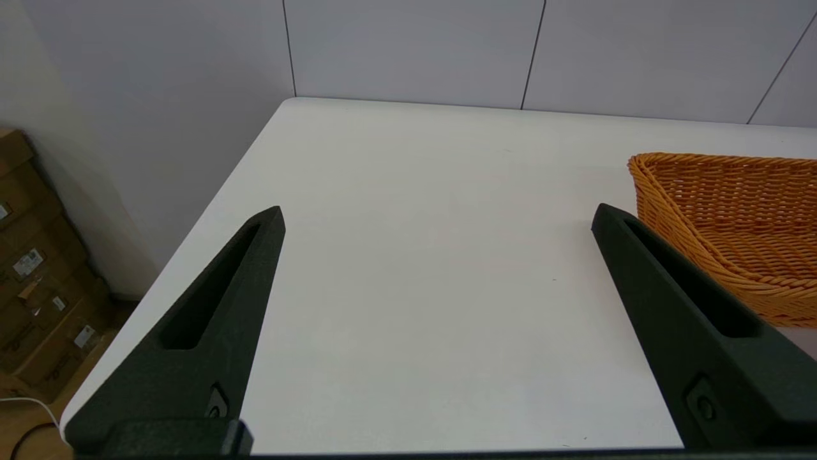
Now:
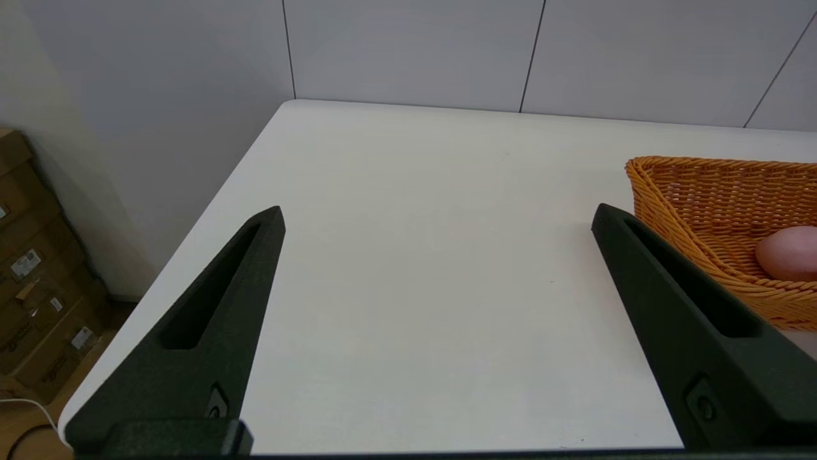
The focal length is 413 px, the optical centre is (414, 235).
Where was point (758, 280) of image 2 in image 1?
[762, 277]
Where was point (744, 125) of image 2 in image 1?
[747, 122]
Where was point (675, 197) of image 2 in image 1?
[678, 194]
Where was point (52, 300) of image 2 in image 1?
[55, 299]
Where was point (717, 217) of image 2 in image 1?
[721, 214]
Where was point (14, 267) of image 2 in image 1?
[16, 266]
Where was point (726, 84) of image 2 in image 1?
[729, 80]
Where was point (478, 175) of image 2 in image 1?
[479, 172]
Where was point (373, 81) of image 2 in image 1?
[374, 79]
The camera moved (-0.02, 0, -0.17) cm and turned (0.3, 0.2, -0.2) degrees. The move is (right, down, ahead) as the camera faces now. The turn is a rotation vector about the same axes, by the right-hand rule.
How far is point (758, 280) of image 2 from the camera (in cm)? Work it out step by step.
Same point in image 1: (762, 277)
Lens distortion: small
With the camera's turn undone = (762, 277) rotated by (-0.3, -0.2, 0.2) degrees = (760, 280)
Shift in x = 760 - 758 = 2 px, too small to triangulate
Depth: about 30.3 cm
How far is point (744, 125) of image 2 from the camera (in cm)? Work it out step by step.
Same point in image 1: (747, 122)
Lens distortion: small
With the camera's turn undone = (747, 122) rotated by (-0.3, -0.2, 0.2) degrees = (745, 126)
Shift in x = 745 - 744 = 1 px, too small to triangulate
Depth: about 72.7 cm
